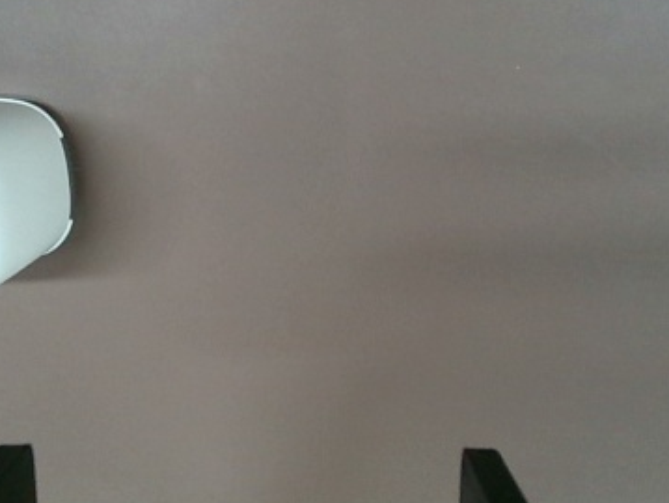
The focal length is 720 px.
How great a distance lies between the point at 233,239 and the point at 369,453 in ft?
0.781

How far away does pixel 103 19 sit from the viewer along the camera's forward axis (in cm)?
56.9

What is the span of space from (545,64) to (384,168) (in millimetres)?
154

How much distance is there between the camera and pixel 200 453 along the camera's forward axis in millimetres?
678

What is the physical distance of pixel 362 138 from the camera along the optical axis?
0.602 meters

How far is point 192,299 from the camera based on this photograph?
637mm

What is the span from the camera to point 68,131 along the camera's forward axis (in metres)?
0.593

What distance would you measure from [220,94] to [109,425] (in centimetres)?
32.5

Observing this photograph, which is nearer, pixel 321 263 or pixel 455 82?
pixel 455 82

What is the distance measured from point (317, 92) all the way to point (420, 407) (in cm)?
29.8

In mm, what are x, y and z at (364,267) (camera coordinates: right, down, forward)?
(25, 13, 632)

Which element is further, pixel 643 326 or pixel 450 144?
pixel 643 326

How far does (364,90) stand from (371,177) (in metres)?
0.073

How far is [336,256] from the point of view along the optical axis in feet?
2.063

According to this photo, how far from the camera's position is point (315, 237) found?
0.624 meters

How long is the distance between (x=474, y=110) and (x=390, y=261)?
5.72 inches

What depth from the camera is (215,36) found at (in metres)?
0.575

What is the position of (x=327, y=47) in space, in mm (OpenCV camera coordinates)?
(-7, -166, 581)

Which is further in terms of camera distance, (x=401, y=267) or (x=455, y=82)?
(x=401, y=267)

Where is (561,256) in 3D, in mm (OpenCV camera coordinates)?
(195, 3, 634)

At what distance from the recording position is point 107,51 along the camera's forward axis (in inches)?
22.69
